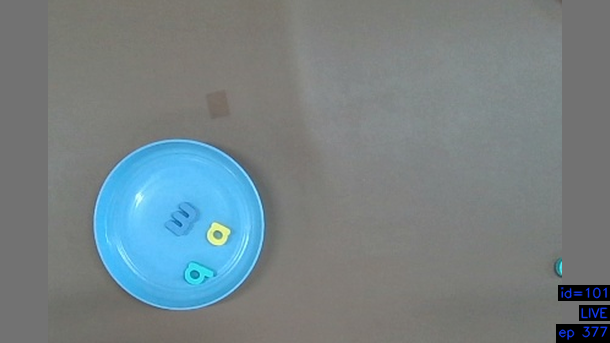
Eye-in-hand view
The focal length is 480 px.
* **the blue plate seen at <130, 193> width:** 0.20 m
